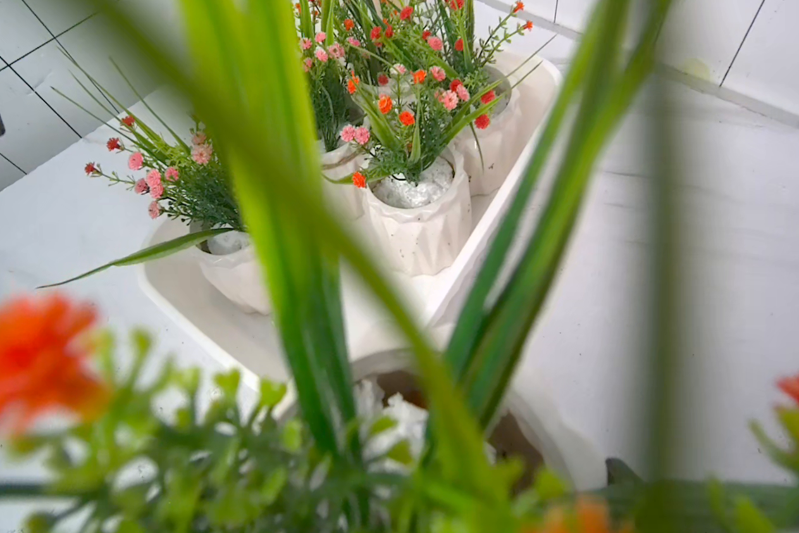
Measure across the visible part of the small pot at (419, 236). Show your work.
True size ~ 8.2 cm
Edge pixels: (377, 243), (470, 197)
Size in the image = sqrt((470 - 377)**2 + (243 - 197)**2) = 104 px
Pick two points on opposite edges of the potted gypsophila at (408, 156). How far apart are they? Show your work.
True size ~ 14.8 cm
Edge pixels: (386, 258), (428, 68)
Size in the image = sqrt((428 - 386)**2 + (258 - 68)**2) = 195 px
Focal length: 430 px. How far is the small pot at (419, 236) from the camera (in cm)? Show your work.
Depth = focal length * true size / size in the image = 430 * 8.2 / 104 = 33.9 cm
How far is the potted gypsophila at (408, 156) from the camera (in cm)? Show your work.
Depth = focal length * true size / size in the image = 430 * 14.8 / 195 = 32.6 cm
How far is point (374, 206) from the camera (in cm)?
32.1
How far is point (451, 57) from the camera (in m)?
0.312
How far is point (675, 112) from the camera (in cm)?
41.2
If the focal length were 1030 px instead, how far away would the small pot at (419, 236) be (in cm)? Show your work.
Depth = focal length * true size / size in the image = 1030 * 8.2 / 104 = 81.2 cm
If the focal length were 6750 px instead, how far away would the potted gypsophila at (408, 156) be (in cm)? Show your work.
Depth = focal length * true size / size in the image = 6750 * 14.8 / 195 = 512.3 cm
